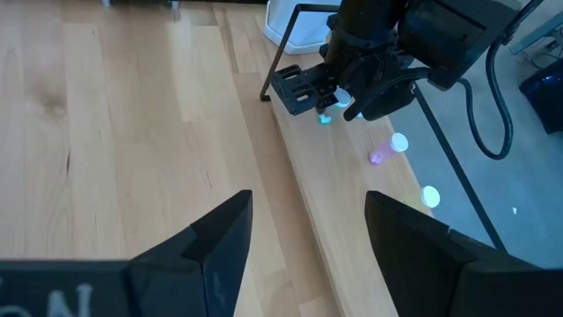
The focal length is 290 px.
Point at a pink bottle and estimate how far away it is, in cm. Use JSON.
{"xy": [396, 145], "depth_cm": 38.7}
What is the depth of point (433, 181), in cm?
165.4
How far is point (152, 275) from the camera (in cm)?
4.1
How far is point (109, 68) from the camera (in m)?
0.420
